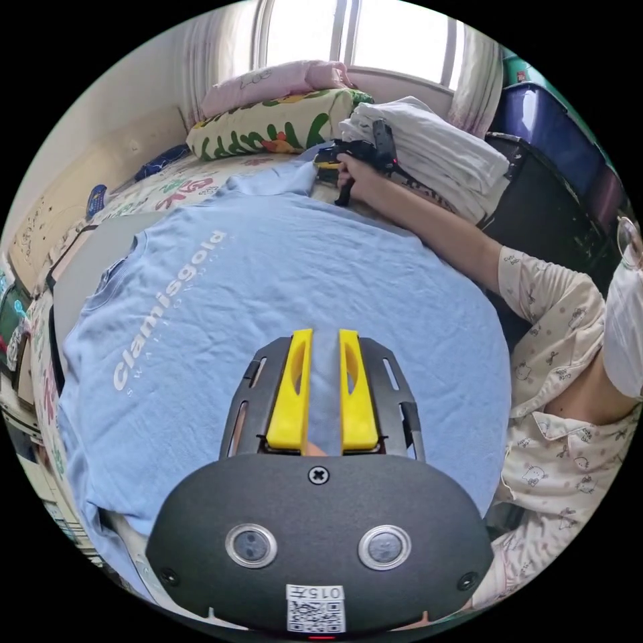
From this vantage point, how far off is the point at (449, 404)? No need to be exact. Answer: 17 cm.
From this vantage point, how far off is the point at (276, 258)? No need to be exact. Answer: 25 cm.
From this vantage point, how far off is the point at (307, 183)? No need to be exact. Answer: 36 cm.
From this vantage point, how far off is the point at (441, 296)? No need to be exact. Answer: 24 cm.
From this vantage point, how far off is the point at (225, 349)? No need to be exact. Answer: 18 cm.
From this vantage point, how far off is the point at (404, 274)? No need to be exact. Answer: 25 cm.
